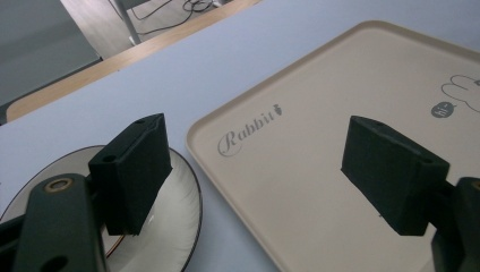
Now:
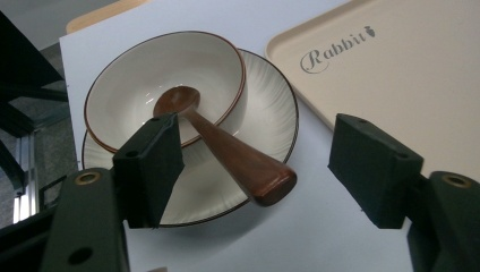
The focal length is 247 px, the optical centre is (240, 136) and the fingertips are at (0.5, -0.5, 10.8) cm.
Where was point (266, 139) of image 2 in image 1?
[180, 233]
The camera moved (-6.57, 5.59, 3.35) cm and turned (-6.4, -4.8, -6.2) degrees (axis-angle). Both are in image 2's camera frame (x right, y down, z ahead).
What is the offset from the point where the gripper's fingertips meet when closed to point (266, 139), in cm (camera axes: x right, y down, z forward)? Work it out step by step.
Same point in image 1: (180, 233)
Lens distortion: small
With the camera's turn undone = (180, 233) rotated by (6.4, 4.8, 6.2) degrees = (195, 196)
Parallax in x = 195 - 266 = -71 px
Pixels from centre = 195 - 240 = -45 px
Depth = (focal length × move right - pixels from centre × move ahead) / parallax = (247 × (-6.57) - (-45) × 3.35) / (-71) = (-1622.79 - (-150.75)) / (-71) = -1472.04 / (-71) = 20.7 cm
Right of the camera = (x - centre x) × depth / focal length = (266 - 240) × 20.7 / 247 = 2.2 cm
Down from the camera = (y - centre y) × depth / focal length = (139 - 136) × 20.7 / 247 = 0.3 cm
Offset = (right, down, depth) - fingertips = (2.2, 0.3, 20.7) - (0.5, -0.5, 10.8) = (1.7, 0.8, 9.9) cm
Between the fingers? no
